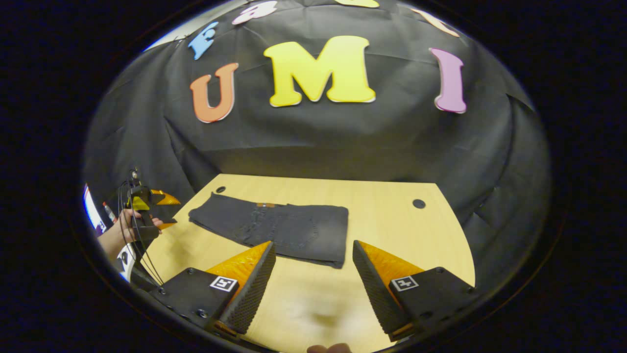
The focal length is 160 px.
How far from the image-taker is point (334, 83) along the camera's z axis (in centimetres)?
43.1

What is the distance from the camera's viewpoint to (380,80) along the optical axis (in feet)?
1.252

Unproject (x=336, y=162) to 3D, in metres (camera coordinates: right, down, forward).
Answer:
(0.090, -0.084, 0.626)

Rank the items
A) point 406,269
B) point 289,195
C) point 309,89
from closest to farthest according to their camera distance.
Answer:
point 406,269
point 309,89
point 289,195

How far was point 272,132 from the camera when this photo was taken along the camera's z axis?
58.7 cm

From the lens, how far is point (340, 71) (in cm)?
39.9

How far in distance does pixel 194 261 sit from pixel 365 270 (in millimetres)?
516

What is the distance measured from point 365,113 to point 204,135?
75.3 cm

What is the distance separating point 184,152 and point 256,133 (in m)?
0.563

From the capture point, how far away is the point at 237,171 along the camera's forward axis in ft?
2.563

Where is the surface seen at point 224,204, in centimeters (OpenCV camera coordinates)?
(-35.0, 10.6, 53.0)

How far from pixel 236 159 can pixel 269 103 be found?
361 millimetres

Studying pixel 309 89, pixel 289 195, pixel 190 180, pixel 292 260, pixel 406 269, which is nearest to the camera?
pixel 406 269

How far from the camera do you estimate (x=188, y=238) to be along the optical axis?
402 millimetres

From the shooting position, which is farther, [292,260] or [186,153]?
[186,153]

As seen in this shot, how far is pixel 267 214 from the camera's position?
44.2 centimetres

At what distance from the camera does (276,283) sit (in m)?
0.297

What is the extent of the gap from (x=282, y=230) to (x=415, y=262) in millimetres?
371

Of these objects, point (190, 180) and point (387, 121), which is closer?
point (387, 121)

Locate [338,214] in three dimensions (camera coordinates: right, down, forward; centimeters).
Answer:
(6.4, 10.6, 41.1)

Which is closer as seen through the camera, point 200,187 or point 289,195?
point 289,195

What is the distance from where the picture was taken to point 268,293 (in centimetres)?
27.0

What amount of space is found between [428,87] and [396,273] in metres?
0.600
